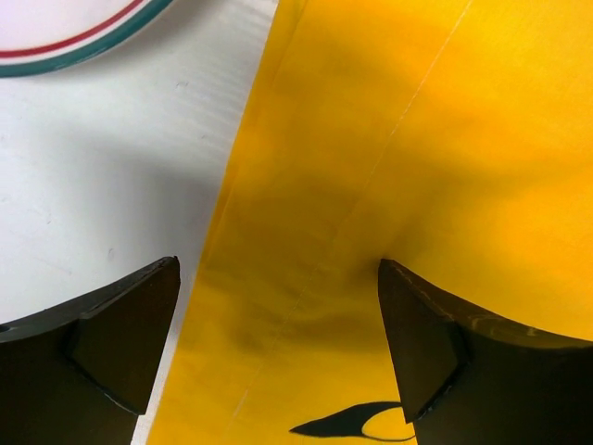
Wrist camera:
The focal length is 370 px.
Input: From where this photo was taken, how far away is pixel <223, 74>?
Options: 8.7cm | 12.4cm | 17.7cm
Output: 12.4cm
Input: Camera distance of pixel <545, 338>?
Options: 10.3cm | 6.8cm
Output: 6.8cm
Input: what depth is pixel <329, 163> at
Options: 22.2cm | 13.3cm
Output: 13.3cm
Input: What is the distance between the camera and pixel <506, 79>?
Options: 11.4cm | 3.9cm | 6.6cm | 19.6cm
Output: 11.4cm
Input: camera to pixel <410, 82> distance pls
Options: 11.8cm | 22.2cm
Output: 11.8cm
